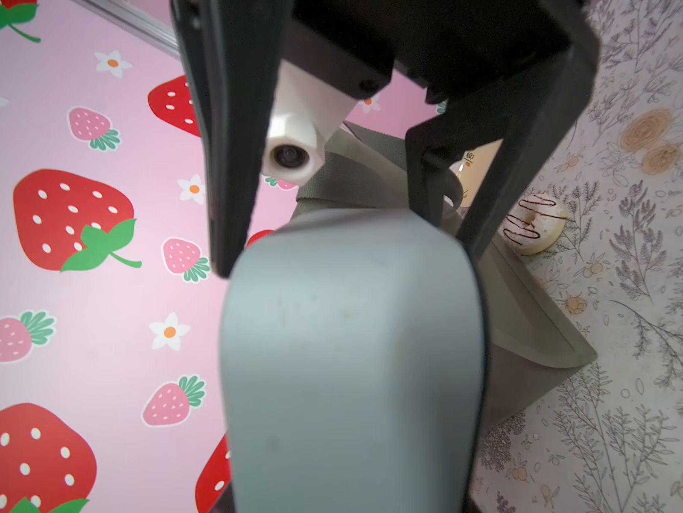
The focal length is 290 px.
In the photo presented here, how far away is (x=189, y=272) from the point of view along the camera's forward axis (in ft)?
1.80

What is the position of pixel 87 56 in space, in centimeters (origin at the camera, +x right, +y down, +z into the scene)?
(-49.0, -36.3, 58.1)

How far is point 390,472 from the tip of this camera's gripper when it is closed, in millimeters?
42

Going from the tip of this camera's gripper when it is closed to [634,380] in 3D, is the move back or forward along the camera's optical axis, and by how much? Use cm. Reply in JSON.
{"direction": "forward", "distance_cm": 12.8}

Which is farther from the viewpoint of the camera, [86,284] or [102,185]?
[102,185]

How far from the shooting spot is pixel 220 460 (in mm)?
458

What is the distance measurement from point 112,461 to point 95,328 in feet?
0.62

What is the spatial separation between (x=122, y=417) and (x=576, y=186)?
2.243 ft

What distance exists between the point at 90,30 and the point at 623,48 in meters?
0.88

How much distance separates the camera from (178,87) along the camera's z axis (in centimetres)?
65.6

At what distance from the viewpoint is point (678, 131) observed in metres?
0.25

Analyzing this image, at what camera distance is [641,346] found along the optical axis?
0.23 metres

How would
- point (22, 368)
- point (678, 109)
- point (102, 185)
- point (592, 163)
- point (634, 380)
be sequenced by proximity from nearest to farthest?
point (634, 380) < point (678, 109) < point (592, 163) < point (22, 368) < point (102, 185)

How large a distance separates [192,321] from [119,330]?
0.345ft

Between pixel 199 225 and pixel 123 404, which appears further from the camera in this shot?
pixel 199 225

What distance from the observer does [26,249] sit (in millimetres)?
463

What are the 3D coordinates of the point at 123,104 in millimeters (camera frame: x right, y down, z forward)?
(-424, -276, 581)

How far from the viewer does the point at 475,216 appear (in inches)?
3.17

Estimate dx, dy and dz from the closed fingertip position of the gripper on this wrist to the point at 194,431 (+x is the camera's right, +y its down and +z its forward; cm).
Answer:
(-23.9, 21.0, 36.6)

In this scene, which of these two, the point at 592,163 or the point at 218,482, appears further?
the point at 218,482

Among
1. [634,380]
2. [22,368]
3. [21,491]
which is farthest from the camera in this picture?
[22,368]

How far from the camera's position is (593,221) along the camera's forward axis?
0.29 m

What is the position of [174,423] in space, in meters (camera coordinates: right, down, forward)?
(-0.265, 0.249, 0.454)

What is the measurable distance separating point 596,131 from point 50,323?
781 mm

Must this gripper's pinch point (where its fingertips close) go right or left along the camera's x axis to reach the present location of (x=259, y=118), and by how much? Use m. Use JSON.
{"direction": "left", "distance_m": 0.019}

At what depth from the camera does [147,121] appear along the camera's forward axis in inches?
23.34

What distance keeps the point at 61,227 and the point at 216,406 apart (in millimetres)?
379
